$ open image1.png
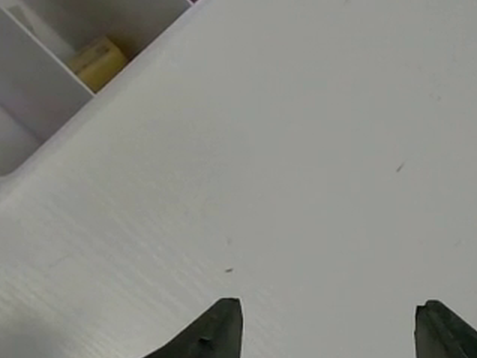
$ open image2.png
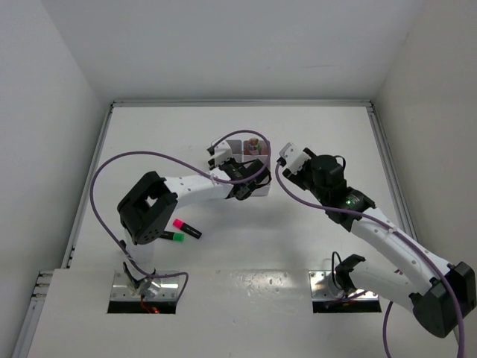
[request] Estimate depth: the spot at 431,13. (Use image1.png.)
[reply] approx. 48.5 centimeters
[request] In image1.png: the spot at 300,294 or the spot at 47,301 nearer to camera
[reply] the spot at 47,301
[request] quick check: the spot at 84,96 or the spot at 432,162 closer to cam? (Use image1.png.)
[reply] the spot at 84,96
